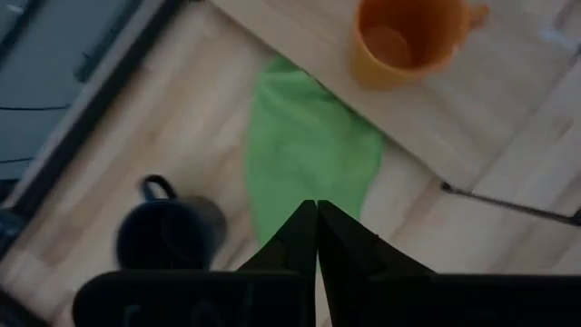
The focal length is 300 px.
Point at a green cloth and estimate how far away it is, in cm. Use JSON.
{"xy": [315, 146], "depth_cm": 34.3}
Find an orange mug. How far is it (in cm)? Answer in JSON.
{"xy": [410, 31], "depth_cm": 31.7}
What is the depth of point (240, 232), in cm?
38.7
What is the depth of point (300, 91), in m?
0.336
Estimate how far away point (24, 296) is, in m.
0.392
